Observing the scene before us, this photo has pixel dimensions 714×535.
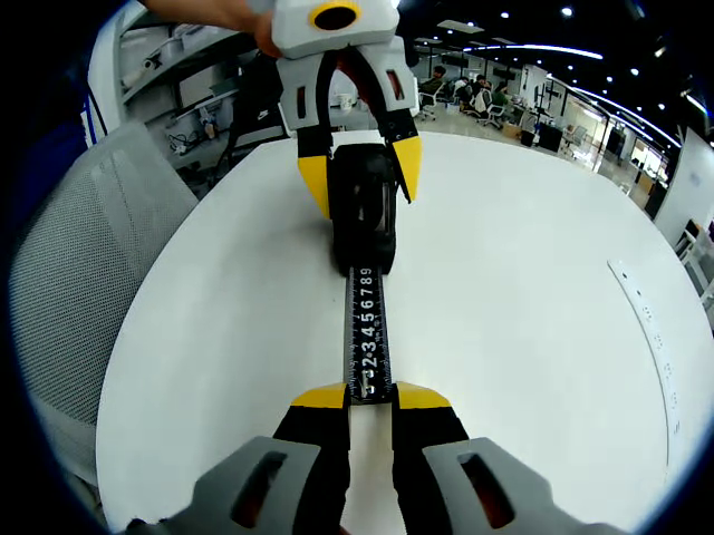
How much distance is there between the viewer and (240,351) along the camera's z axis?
0.466 feet

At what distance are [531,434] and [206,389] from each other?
0.705ft

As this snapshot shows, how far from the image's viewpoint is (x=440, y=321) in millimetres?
156

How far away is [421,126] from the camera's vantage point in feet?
11.04

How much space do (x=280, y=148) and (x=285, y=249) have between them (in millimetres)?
344

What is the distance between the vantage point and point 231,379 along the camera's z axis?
12.8 cm

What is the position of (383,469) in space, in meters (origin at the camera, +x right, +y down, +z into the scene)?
(0.009, 0.104, 0.093)

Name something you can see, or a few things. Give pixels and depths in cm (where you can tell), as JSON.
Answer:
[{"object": "black tape measure case", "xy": [366, 213], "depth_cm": 14.9}, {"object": "white power strip", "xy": [653, 336]}]

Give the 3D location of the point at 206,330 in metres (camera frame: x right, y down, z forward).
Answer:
(-0.125, 0.045, 0.152)

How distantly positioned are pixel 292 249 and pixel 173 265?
0.495 feet

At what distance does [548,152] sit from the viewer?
10.202 ft

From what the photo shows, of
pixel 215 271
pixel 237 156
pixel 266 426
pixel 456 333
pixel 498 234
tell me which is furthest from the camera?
pixel 237 156

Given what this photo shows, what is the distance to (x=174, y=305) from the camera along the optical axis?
0.17 metres

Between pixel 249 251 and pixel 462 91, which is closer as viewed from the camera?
pixel 249 251

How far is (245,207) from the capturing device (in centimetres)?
26.8

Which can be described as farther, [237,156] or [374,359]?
[237,156]

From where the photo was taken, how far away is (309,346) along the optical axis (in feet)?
0.48

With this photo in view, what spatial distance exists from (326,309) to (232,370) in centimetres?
8.1
